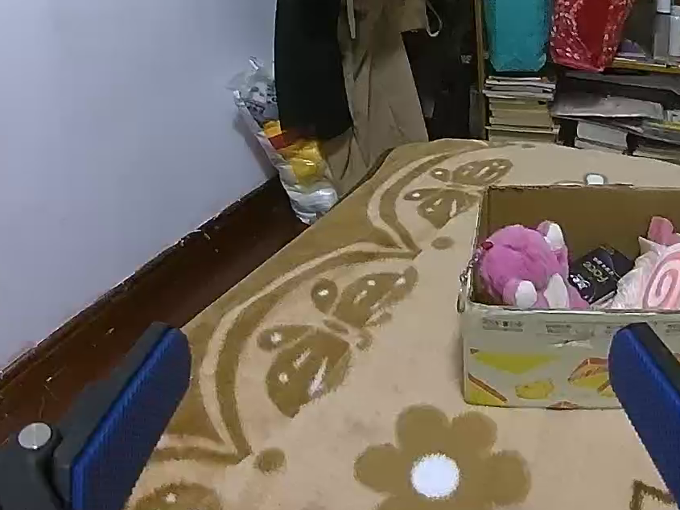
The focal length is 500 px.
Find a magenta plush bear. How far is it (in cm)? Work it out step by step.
Pixel: (514, 263)
Edges: (525, 227), (535, 308)
Size in the image = sqrt((535 - 525)**2 + (308 - 227)**2) = 82 px
Real size ~ 5.0 cm
Distance = focal length * real size / size in the image = 500 * 5.0 / 82 = 30.5 cm
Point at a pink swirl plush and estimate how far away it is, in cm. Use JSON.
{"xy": [674, 281], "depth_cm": 31.1}
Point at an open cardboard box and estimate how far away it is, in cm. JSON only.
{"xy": [548, 360], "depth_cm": 30.4}
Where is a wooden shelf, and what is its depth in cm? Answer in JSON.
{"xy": [665, 68], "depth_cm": 111.9}
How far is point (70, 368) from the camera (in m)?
0.942
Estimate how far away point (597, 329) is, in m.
0.280
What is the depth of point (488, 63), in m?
1.304
